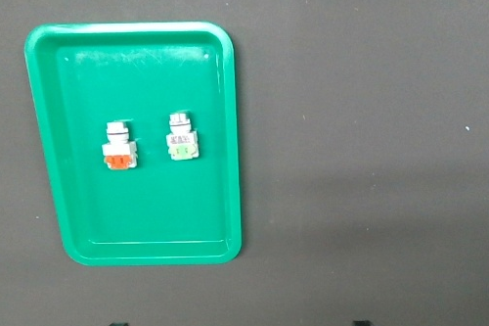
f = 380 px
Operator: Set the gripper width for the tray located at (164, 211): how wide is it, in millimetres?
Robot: roughly 261 millimetres
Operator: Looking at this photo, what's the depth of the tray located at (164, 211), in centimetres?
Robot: I'd estimate 57.1 centimetres.
